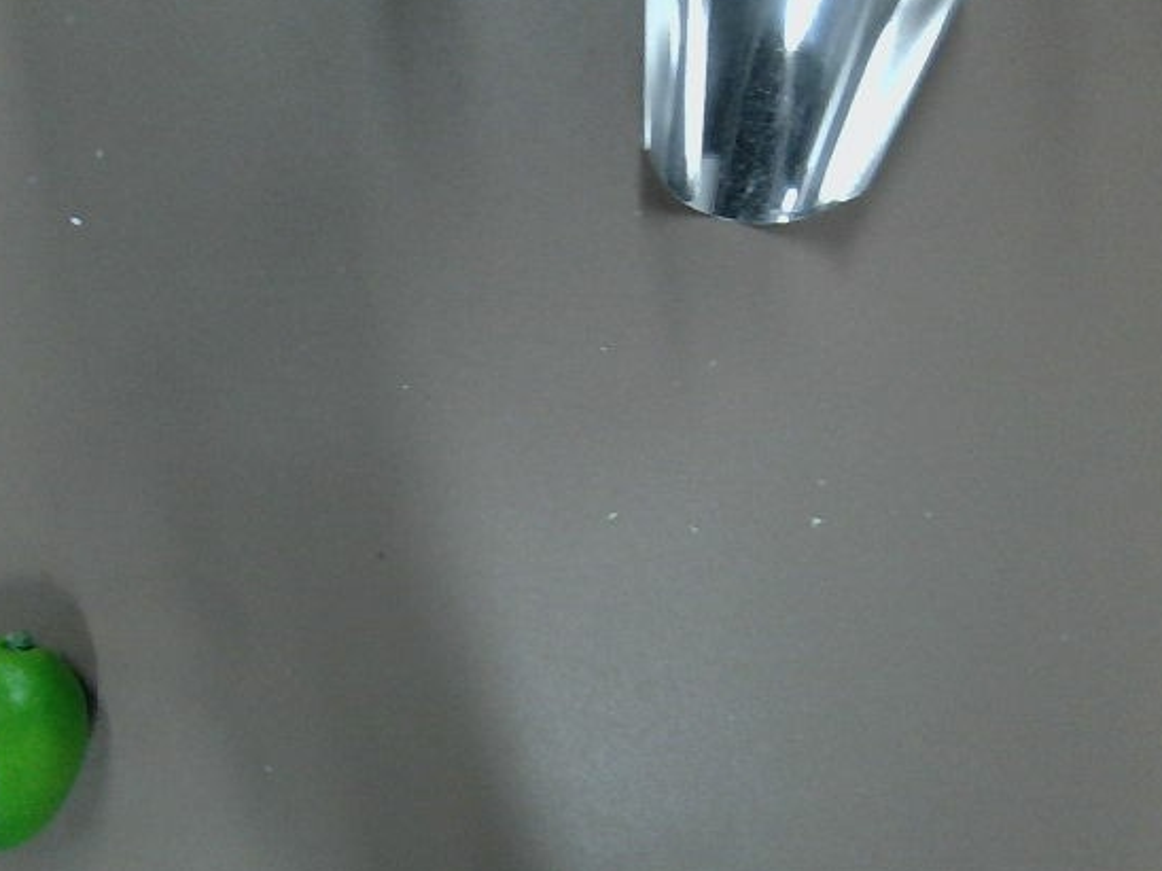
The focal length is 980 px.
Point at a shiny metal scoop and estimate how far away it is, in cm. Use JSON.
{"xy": [785, 58], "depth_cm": 28.9}
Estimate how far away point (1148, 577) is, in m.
0.326
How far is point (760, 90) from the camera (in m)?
0.293
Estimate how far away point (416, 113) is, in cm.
31.2
